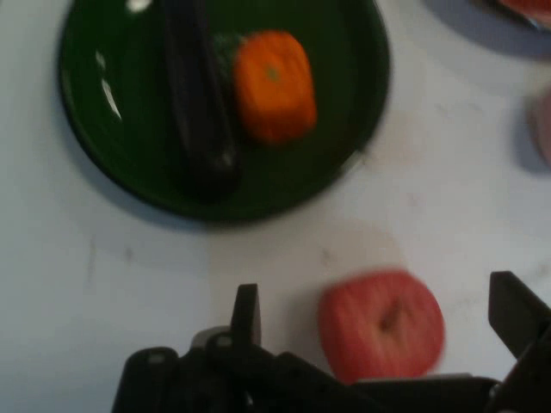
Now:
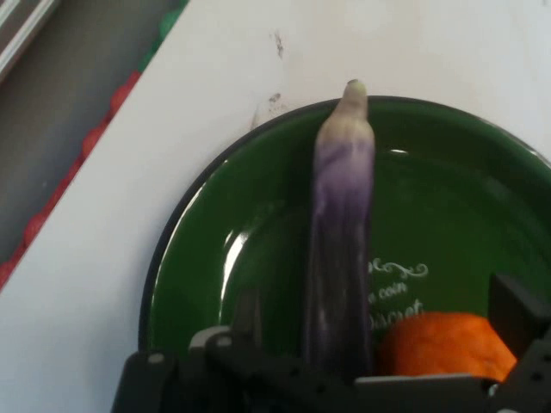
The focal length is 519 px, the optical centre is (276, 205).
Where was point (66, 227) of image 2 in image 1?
out of view
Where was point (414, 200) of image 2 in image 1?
out of view
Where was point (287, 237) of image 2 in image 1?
[157, 27]
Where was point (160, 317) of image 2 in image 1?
[72, 78]
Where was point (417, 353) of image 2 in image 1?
[244, 65]
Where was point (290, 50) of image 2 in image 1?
out of view
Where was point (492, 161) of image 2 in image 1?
out of view
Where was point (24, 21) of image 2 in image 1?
out of view
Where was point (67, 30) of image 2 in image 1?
out of view
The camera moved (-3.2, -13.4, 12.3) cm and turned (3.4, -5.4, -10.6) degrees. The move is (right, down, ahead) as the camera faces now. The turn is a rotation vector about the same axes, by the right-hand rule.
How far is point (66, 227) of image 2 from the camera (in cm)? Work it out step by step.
Match in image 1: out of view, so can't triangulate
Depth by eye ≈ 27.3 cm
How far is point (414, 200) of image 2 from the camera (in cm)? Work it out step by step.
Match in image 1: out of view, so can't triangulate
Depth by eye ≈ 27.5 cm
